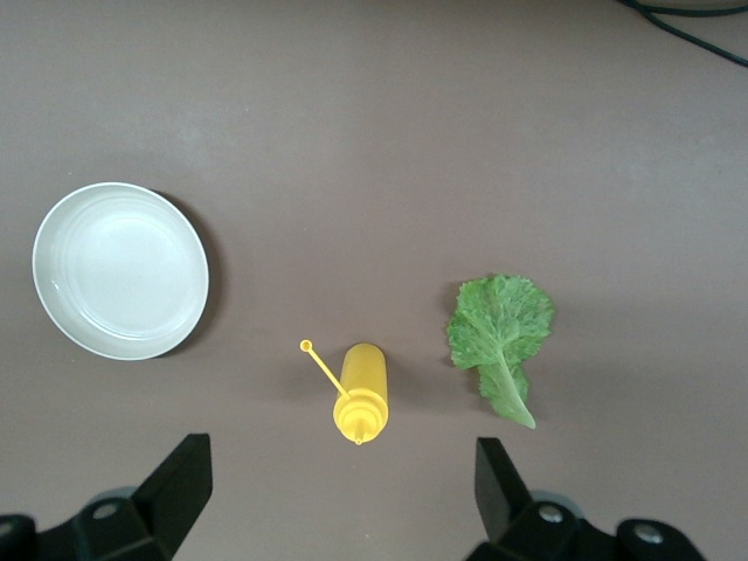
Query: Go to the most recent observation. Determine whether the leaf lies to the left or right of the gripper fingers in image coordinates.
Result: right
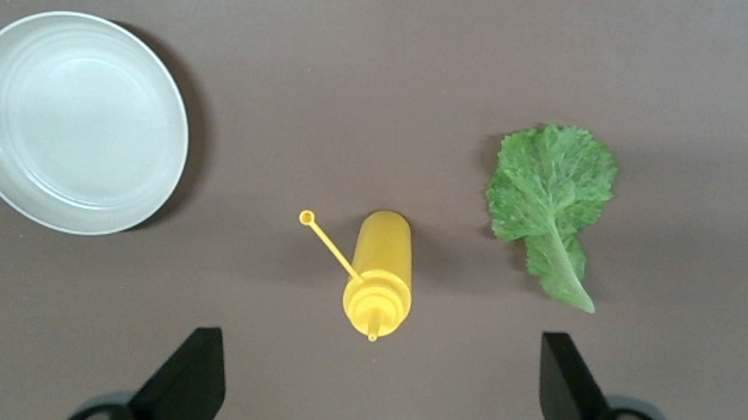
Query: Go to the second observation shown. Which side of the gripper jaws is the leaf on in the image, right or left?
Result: right
